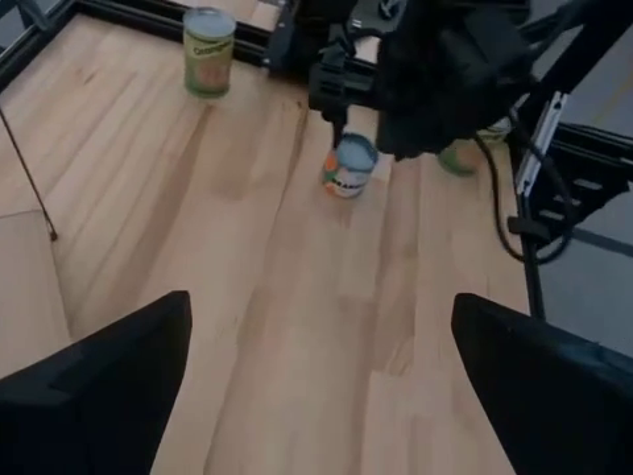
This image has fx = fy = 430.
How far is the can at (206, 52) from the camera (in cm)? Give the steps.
Physical span ≈ 6.2 cm
Edge pixels: (185, 52), (231, 52)
Apparent span = 231 - 185 = 46 px
Depth = focal length × physical span / apparent span = 430 × 6.2 / 46 = 58.0 cm
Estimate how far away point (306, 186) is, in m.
0.567
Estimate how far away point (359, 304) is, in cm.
48.8
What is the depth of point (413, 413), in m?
0.433
